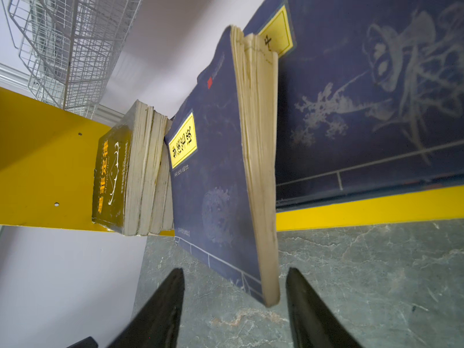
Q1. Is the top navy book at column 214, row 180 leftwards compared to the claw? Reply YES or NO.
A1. YES

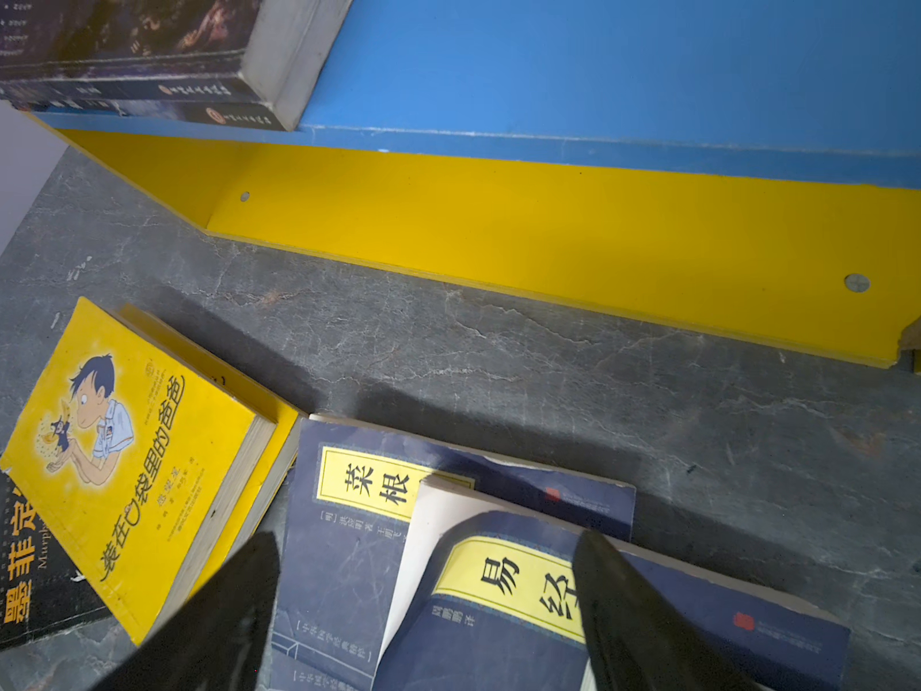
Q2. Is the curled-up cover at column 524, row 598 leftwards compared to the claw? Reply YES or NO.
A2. NO

